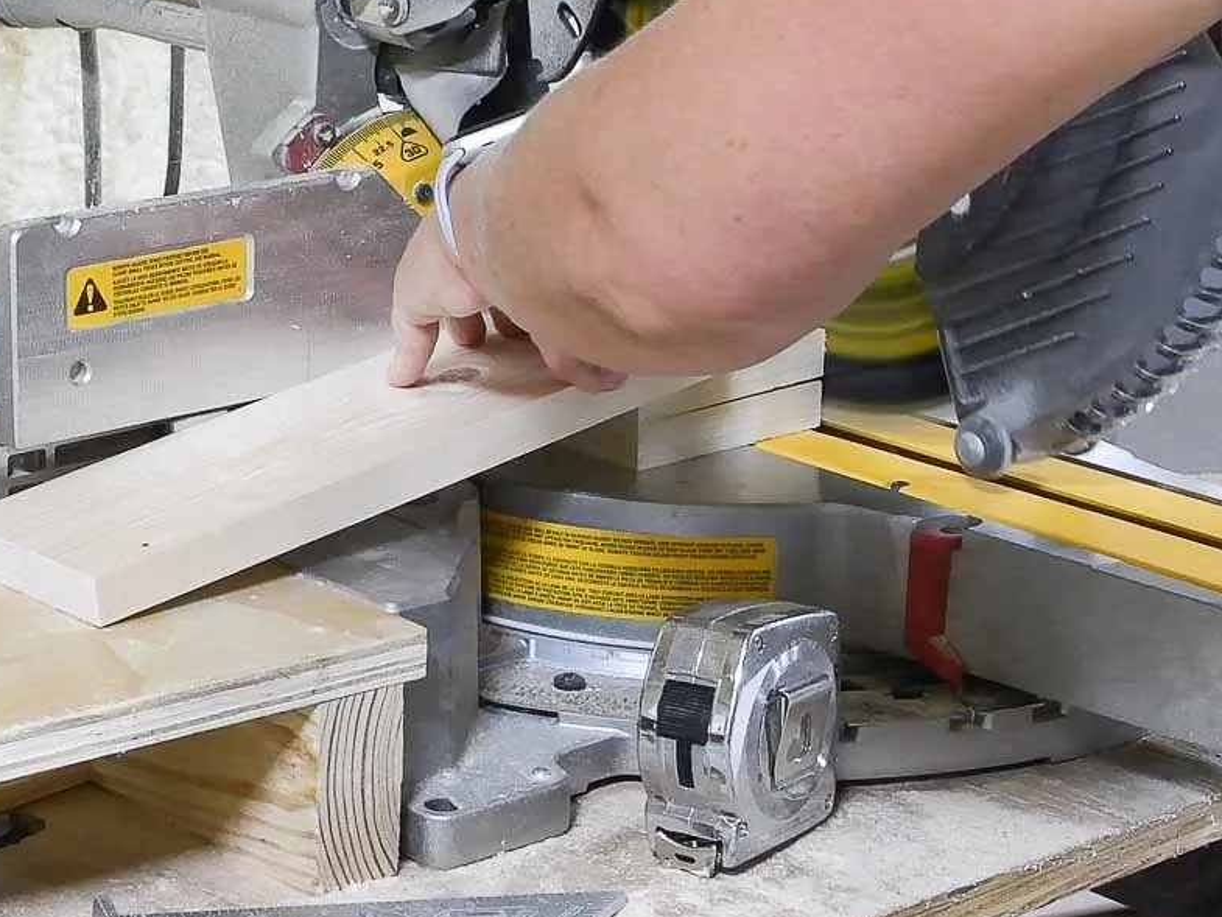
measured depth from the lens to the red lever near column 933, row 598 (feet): 4.5
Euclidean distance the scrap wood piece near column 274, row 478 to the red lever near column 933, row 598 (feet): 0.9
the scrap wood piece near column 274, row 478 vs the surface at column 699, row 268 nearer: surface at column 699, row 268
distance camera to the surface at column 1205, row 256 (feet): 4.3
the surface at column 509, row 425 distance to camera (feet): 4.5
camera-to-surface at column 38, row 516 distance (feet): 4.3
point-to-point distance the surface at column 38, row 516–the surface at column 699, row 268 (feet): 1.0
